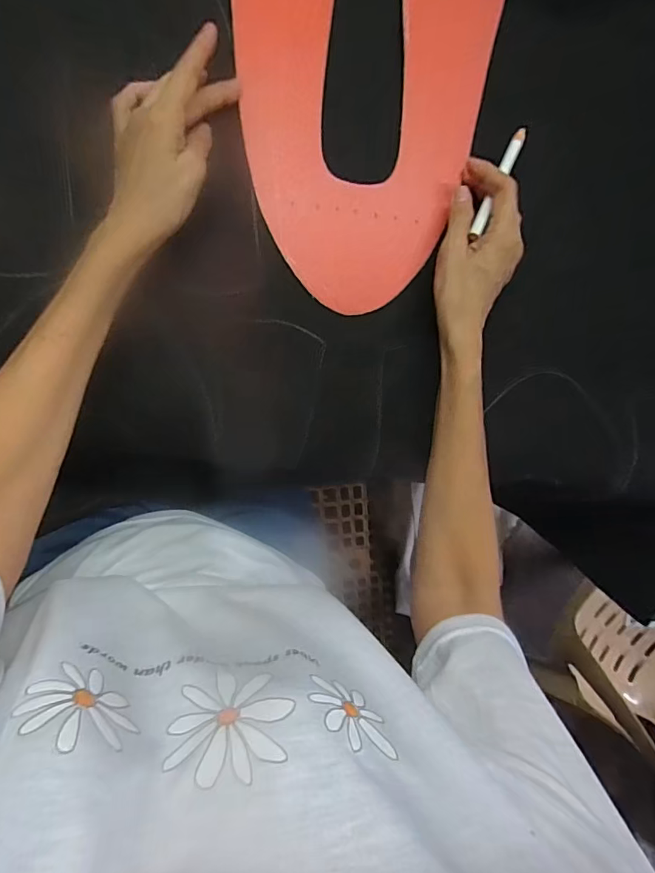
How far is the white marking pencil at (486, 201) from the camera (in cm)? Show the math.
Opposite edges: (524, 127), (471, 241)
Real size across the view ≈ 10.1 cm
Size in pixels = √((524 − 471)² + (241 − 127)²) = 126 px
Focal length ≈ 470 px
Distance from the camera = focal length × real size ÷ size in pixels = 470 × 10.1 ÷ 126 = 37.7 cm
